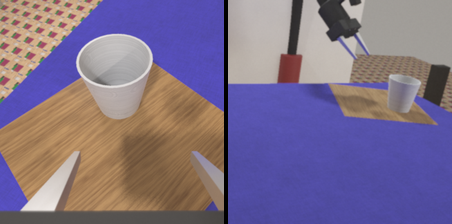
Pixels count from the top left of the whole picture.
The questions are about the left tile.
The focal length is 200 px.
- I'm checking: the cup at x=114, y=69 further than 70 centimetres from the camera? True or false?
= false
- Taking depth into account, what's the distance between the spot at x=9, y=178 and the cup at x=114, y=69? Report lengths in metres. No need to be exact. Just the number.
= 0.20
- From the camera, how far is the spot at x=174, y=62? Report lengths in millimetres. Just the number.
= 350
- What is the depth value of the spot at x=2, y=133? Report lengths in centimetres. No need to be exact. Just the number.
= 30
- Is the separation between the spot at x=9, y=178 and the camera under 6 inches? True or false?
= false
